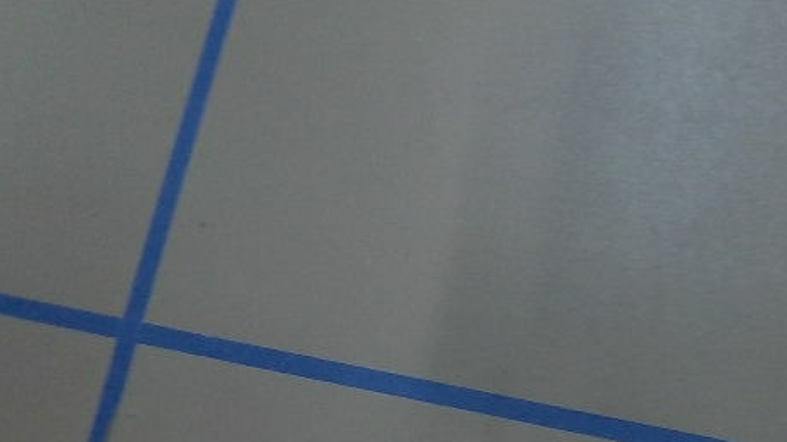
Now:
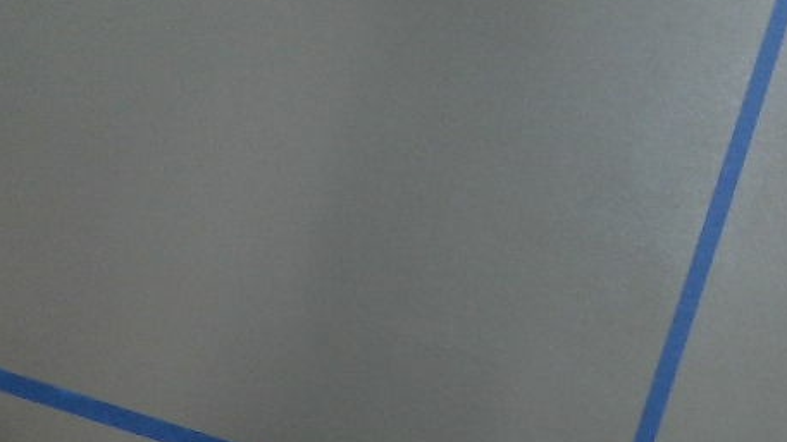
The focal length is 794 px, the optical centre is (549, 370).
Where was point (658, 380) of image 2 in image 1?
[179, 145]
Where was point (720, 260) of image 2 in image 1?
[238, 22]
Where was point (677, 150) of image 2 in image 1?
out of view
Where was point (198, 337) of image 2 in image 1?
out of view
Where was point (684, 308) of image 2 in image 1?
[203, 73]
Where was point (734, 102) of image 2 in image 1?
out of view
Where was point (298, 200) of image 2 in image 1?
out of view
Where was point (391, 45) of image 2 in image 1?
out of view
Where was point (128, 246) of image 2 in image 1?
out of view
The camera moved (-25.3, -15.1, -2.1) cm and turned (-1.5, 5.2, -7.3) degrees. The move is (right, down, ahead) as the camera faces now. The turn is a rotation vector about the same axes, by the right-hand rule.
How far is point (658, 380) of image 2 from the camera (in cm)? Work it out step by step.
In image 1: (179, 145)
Lens distortion: small
With the camera's turn undone = (179, 145) rotated by (1.5, -5.2, 7.3) degrees = (119, 59)
Disparity in x = 119 - 658 = -539 px
Pixels from centre = 119 - 549 = -430 px
Depth = (focal length * move right - pixels from centre * move ahead) / disparity = (794 * (-25.3) - (-430) * (-2.1)) / (-539) = (-20088.2 - 903) / (-539) = -20991.2 / (-539) = 38.9 cm
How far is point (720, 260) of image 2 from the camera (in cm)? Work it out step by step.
In image 1: (238, 22)
Lens distortion: small
With the camera's turn undone = (238, 22) rotated by (1.5, -5.2, 7.3) degrees = (199, -61)
Disparity in x = 199 - 720 = -521 px
Pixels from centre = 199 - 549 = -350 px
Depth = (focal length * move right - pixels from centre * move ahead) / disparity = (794 * (-25.3) - (-350) * (-2.1)) / (-521) = (-20088.2 - 735) / (-521) = -20823.2 / (-521) = 40.0 cm
